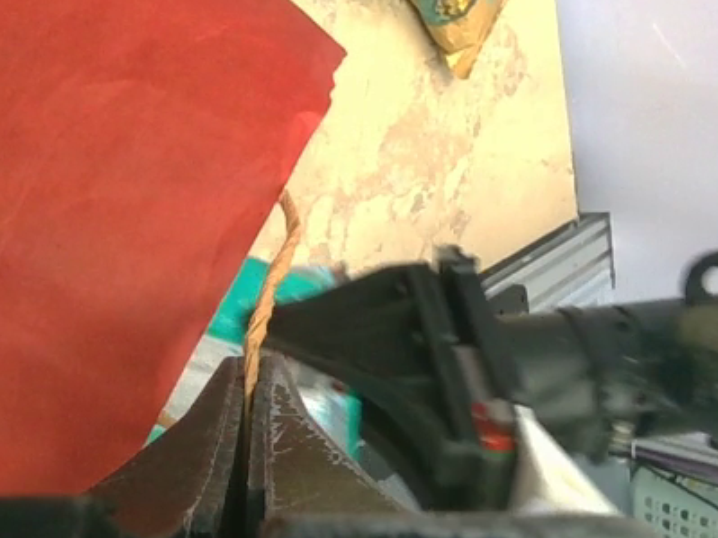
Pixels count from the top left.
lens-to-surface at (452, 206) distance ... 69 centimetres
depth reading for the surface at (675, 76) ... 78 centimetres
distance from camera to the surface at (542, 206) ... 81 centimetres
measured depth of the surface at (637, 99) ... 81 centimetres
